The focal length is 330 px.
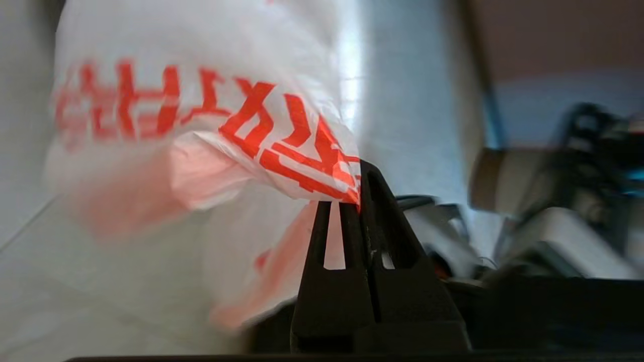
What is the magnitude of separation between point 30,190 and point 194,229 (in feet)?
0.683

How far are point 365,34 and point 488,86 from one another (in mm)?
597

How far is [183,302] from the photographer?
1.711 feet

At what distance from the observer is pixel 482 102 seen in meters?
1.140

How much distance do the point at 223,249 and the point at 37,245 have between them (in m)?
0.243

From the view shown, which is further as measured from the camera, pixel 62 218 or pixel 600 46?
pixel 600 46

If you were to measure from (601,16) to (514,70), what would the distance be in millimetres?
235

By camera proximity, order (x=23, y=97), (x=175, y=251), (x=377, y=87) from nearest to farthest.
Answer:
(x=23, y=97) → (x=175, y=251) → (x=377, y=87)

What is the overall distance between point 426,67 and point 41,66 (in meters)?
0.813

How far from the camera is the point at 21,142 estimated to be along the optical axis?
367 mm

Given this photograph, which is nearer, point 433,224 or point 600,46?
point 433,224

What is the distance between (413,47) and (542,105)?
0.513 m

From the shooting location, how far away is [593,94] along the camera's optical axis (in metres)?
0.916

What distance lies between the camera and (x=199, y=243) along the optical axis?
0.533 metres

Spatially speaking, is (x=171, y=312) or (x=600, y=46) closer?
(x=171, y=312)

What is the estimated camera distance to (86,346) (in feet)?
1.437

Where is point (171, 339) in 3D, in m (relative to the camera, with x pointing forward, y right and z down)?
(0.517, -0.235, 0.244)

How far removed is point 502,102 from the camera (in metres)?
1.099

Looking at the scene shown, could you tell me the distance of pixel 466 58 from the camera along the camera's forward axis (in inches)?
40.56

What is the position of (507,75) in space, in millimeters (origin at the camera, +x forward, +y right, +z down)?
(1028, 596, -348)

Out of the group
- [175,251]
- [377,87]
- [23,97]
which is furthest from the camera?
[377,87]

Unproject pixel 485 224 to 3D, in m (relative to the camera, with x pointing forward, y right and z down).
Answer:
(1.237, 0.628, 0.148)

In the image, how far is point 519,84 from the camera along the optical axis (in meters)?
1.025
